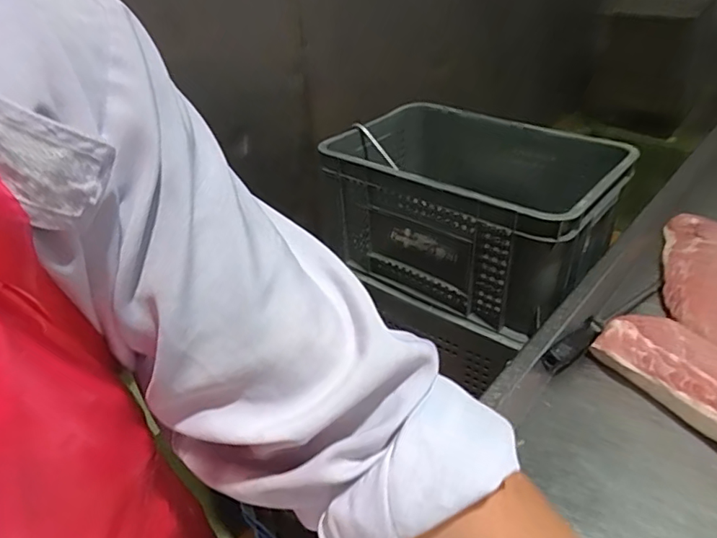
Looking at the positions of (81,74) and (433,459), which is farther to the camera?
(433,459)

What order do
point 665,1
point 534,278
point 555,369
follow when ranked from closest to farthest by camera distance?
point 555,369 < point 534,278 < point 665,1

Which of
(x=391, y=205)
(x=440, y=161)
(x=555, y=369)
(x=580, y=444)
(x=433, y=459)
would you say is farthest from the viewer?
(x=440, y=161)

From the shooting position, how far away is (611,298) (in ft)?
2.87

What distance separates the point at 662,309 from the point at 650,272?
11.2 centimetres

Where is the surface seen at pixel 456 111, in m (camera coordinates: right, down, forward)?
(0.222, -0.356, 1.165)

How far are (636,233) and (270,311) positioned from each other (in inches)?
39.07

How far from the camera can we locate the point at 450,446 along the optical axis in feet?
0.91

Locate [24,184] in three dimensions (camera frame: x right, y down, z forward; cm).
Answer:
(-11.7, -2.9, 18.0)

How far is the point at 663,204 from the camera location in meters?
1.17

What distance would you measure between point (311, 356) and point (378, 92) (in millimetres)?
1116

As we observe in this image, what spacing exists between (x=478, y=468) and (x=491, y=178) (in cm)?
99.8

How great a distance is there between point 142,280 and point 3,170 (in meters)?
0.07

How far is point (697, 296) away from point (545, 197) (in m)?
0.39

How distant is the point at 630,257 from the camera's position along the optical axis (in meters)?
0.97

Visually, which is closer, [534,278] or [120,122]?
[120,122]

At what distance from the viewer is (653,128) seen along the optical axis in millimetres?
2402

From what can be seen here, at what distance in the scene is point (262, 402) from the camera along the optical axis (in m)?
0.27

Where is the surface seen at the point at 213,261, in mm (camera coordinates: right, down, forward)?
(-69, -4, 243)

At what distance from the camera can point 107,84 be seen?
0.21 m

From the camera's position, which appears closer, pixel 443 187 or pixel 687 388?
pixel 687 388

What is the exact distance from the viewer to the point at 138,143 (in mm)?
218

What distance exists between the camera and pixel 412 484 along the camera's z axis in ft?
0.87
